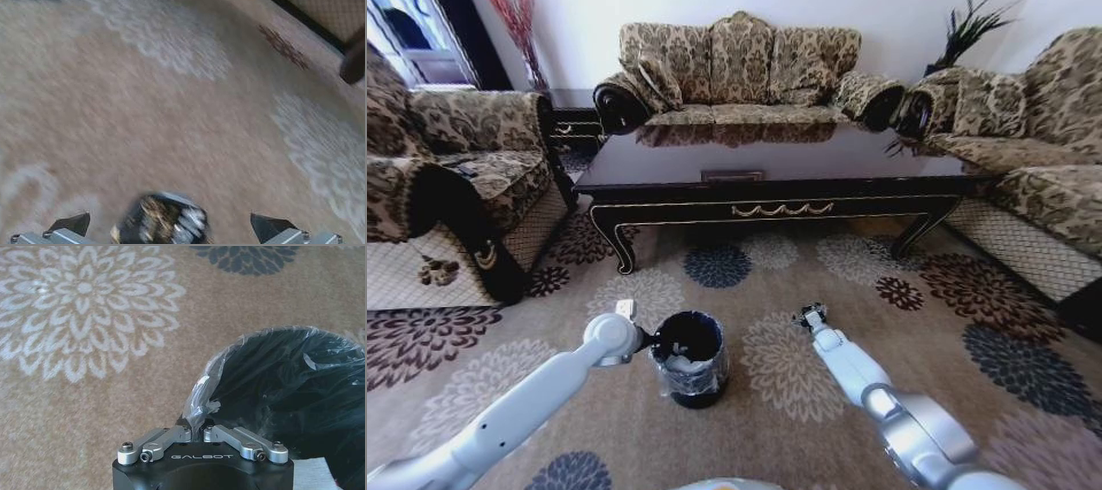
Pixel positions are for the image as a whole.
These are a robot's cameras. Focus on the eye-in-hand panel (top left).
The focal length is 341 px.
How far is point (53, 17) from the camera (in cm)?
44.5
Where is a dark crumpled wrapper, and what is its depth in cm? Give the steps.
Position in the image: (161, 216)
Edge pixels: (120, 221), (207, 221)
Size in pixels = 207 - 120 = 87 px
Physical size: about 7.0 cm
Distance from the camera = focal length * physical size / size in pixels = 341 * 7.0 / 87 = 27.4 cm
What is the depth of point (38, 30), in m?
0.408
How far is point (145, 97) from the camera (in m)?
0.437
